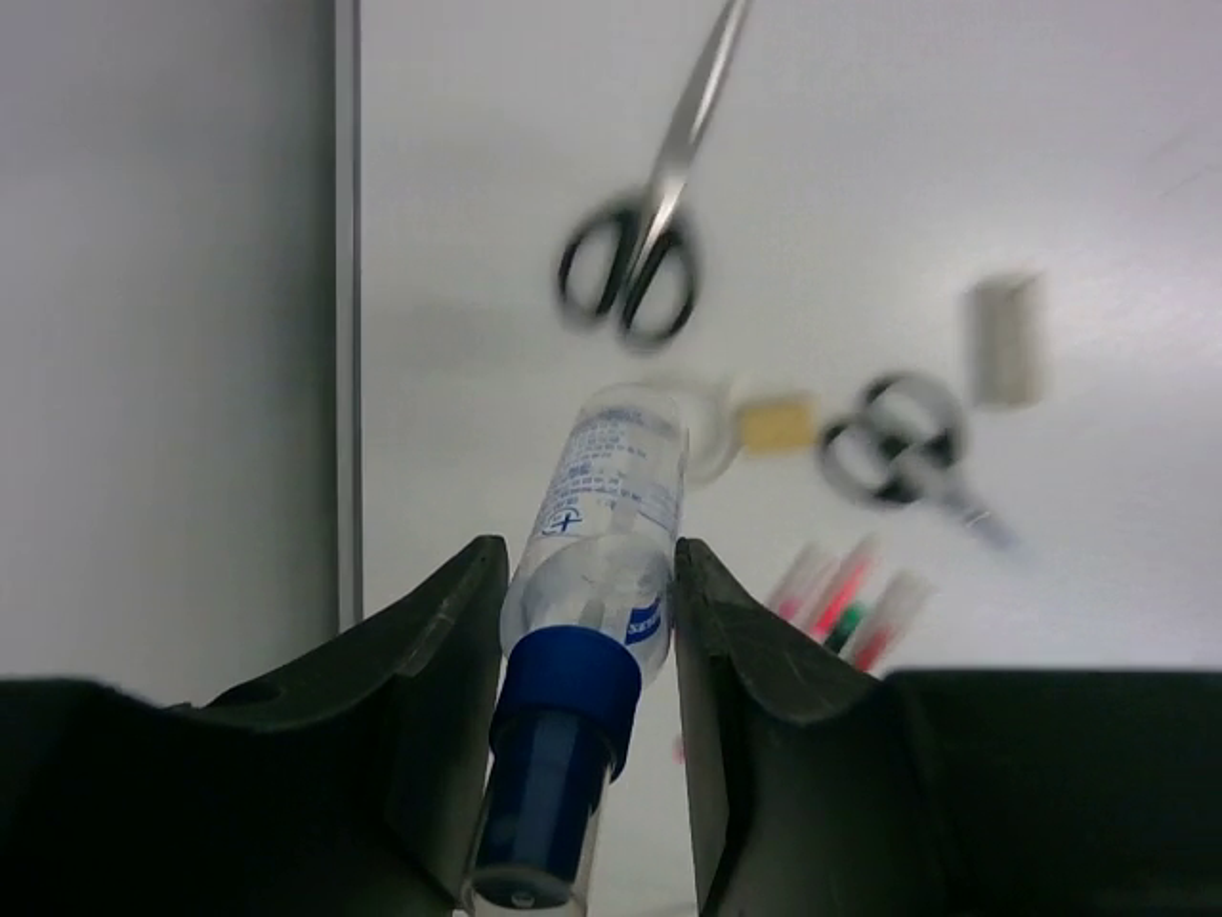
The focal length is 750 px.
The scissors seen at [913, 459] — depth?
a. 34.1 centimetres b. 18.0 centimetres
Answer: a
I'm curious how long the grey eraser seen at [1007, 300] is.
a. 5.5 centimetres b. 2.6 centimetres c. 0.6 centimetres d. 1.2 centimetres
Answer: a
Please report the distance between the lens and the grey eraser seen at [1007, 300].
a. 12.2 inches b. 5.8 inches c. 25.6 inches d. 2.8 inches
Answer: a
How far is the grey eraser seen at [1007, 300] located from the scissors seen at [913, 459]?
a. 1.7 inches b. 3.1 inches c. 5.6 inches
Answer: b
